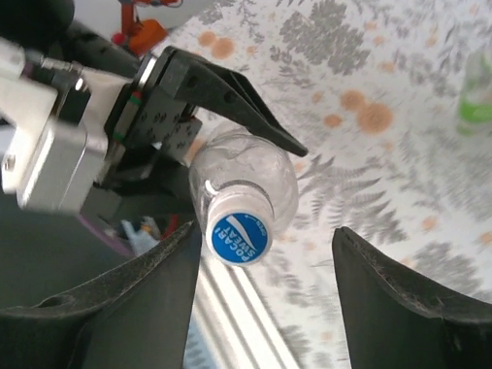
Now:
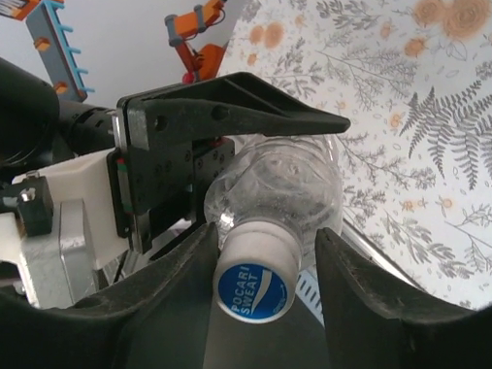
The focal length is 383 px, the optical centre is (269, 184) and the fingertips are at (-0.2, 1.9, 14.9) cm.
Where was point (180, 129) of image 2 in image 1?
[200, 95]
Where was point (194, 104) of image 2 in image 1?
[218, 81]
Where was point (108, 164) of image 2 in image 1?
[121, 91]
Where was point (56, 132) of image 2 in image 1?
[57, 38]
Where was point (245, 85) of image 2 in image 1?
[242, 85]
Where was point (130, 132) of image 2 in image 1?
[164, 76]
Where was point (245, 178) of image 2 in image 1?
[241, 155]
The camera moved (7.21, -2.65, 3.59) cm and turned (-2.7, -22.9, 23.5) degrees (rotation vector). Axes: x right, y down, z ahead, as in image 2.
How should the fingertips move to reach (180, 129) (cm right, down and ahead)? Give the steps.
Same point in image 1: (200, 95)
Lens distortion: small
Without the rotation = (200, 95) rotated by (2.7, 22.9, -23.5) degrees = (317, 81)
Parallax in x = 317 − 180 = 137 px
Pixels from centre = 317 − 269 = 48 px
Depth = (focal length × move right − pixels from centre × move ahead) ÷ parallax = (383 × 7.21 − 48 × 3.59) ÷ 137 = (2761.43 − 172.32) ÷ 137 = 2589.11 ÷ 137 = 18.9 cm
Right of the camera = (x − centre x) × depth ÷ focal length = (180 − 269) × 18.9 ÷ 383 = -4.4 cm
Down from the camera = (y − centre y) × depth ÷ focal length = (129 − 184) × 18.9 ÷ 383 = -2.7 cm
Offset = (right, down, depth) − fingertips = (-4.4, -2.7, 18.9) − (-0.2, 1.9, 14.9) = (-4.2, -4.6, 4.0) cm
If I closed now, would that point be between the fingertips? no
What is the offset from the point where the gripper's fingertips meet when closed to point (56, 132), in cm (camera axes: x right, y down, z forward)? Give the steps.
Same point in image 1: (57, 38)
Lens distortion: small
Without the rotation = (57, 38) rotated by (2.7, 22.9, -23.5) degrees = (186, 96)
Parallax in x = 186 − 56 = 130 px
Pixels from centre = 186 − 269 = -83 px
Depth = (focal length × move right − pixels from centre × move ahead) ÷ parallax = (383 × 7.21 − (-83) × 3.59) ÷ 130 = (2761.43 − (-297.97)) ÷ 130 = 3059.4 ÷ 130 = 23.5 cm
Right of the camera = (x − centre x) × depth ÷ focal length = (56 − 269) × 23.5 ÷ 383 = -13.1 cm
Down from the camera = (y − centre y) × depth ÷ focal length = (132 − 184) × 23.5 ÷ 383 = -3.2 cm
Offset = (right, down, depth) − fingertips = (-13.1, -3.2, 23.5) − (-0.2, 1.9, 14.9) = (-12.9, -5.1, 8.6) cm
If I closed now, would that point be between the fingertips? no
